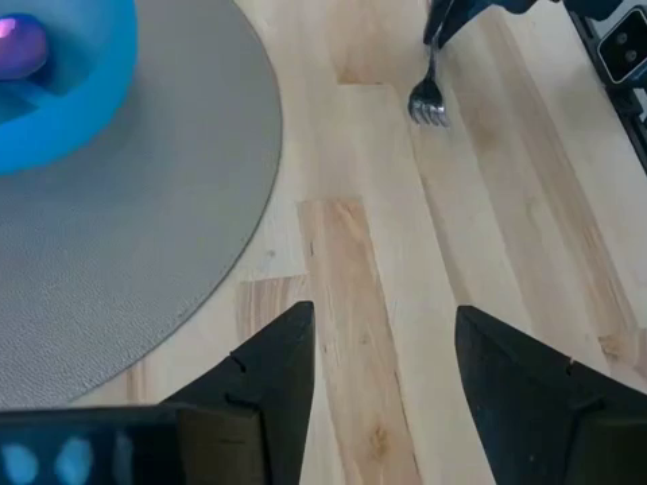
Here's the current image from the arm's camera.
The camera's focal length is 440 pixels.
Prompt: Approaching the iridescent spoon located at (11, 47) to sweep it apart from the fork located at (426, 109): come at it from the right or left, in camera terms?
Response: right

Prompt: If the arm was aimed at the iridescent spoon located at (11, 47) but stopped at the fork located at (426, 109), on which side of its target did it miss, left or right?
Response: right

